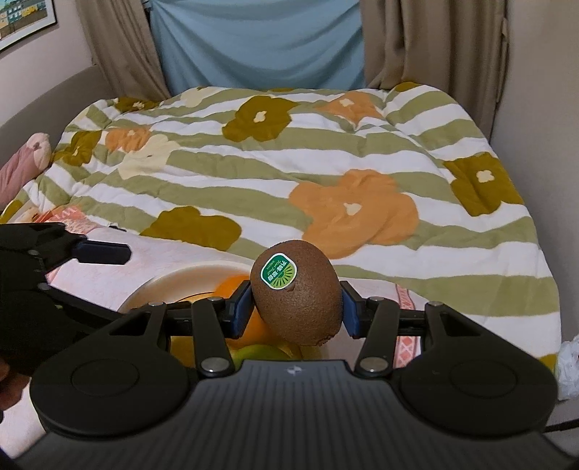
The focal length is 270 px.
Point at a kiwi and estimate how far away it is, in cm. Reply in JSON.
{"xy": [302, 309], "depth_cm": 11.6}
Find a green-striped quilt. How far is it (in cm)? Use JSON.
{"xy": [393, 182], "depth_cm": 58.4}
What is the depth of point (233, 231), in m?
0.553
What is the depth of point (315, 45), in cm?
109.8
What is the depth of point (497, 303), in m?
0.344
